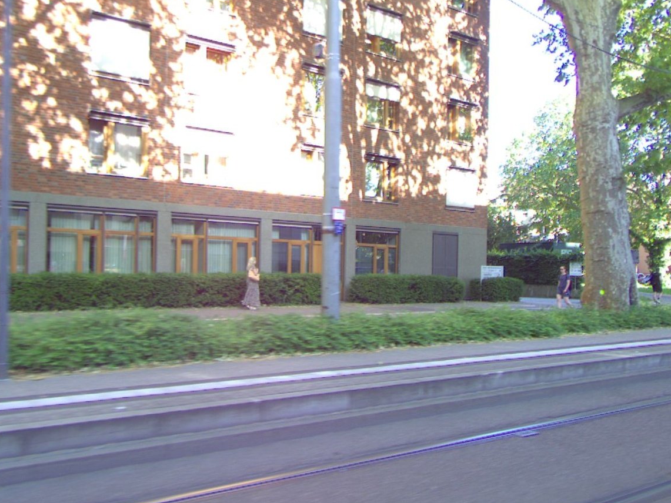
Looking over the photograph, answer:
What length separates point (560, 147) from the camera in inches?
2669

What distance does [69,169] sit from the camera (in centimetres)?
1713

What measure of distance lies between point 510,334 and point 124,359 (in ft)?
23.1

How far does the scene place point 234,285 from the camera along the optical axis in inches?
738

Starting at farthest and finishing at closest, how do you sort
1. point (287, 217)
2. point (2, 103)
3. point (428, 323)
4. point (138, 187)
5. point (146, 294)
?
point (287, 217) → point (138, 187) → point (146, 294) → point (428, 323) → point (2, 103)

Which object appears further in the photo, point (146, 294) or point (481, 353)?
point (146, 294)

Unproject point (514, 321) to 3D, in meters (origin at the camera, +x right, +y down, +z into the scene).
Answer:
(3.32, 1.26, 11.50)

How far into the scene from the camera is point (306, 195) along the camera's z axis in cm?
2296

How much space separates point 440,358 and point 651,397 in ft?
8.05

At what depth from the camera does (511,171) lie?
63.5m

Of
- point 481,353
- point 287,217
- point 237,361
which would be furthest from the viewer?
point 287,217

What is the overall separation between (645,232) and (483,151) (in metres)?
38.5

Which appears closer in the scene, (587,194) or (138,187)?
(587,194)

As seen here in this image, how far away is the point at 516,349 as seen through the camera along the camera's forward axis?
342 inches

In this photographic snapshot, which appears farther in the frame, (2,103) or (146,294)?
(146,294)

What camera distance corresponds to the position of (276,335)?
27.1ft

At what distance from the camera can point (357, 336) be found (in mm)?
9024

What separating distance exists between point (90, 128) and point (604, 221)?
15016mm

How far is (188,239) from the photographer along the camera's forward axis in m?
20.2

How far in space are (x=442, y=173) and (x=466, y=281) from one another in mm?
4967

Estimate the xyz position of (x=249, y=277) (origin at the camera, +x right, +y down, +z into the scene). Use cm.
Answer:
(-277, 80, 1816)

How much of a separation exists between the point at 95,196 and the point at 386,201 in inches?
499

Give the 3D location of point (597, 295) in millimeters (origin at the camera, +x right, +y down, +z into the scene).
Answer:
(6050, 1004, 14598)
